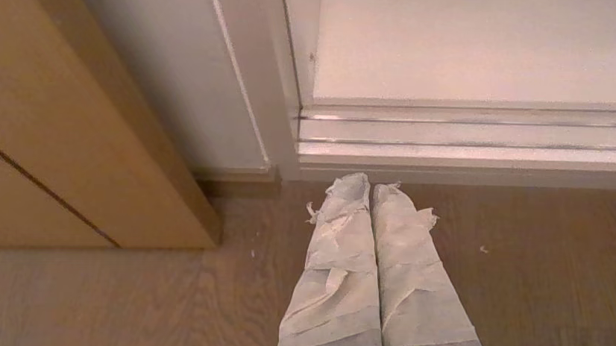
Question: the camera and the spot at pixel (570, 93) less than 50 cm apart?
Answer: nope

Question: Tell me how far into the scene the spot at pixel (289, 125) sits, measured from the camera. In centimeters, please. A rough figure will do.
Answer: Maybe 68 cm.

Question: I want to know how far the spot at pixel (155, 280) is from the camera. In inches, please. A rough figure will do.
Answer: The spot at pixel (155, 280) sits about 29 in away.

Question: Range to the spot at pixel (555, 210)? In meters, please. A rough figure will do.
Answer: It's about 0.75 m away.

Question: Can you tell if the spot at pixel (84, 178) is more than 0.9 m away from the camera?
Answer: nope

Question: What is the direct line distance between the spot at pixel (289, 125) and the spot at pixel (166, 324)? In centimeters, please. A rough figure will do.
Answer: They're about 35 cm apart.

